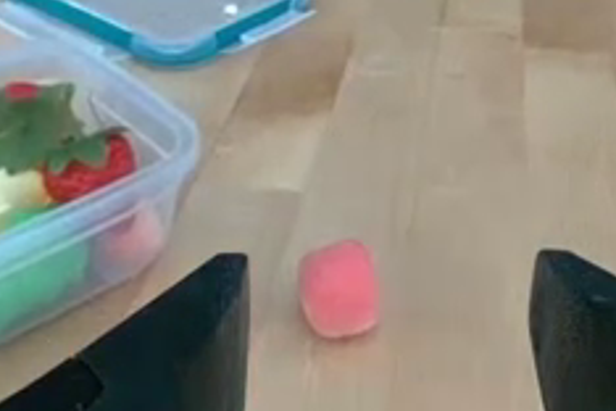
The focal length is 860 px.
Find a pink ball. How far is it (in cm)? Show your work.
Position in the image: (338, 270)
Endpoints: (339, 243), (339, 338)
Size in pixels = 338 - 243 = 95 px
Real size ≈ 3.1 cm
Depth = focal length × real size / size in pixels = 860 × 3.1 / 95 = 28.1 cm
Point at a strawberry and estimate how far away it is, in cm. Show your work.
Position in the image: (93, 162)
Endpoints: (45, 182), (131, 143)
Size in pixels = √((131 - 45)² + (182 - 143)²) = 94 px
Real size ≈ 3.3 cm
Depth = focal length × real size / size in pixels = 860 × 3.3 / 94 = 30.2 cm
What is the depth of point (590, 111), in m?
0.414
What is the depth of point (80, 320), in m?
0.293
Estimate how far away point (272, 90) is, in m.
0.429
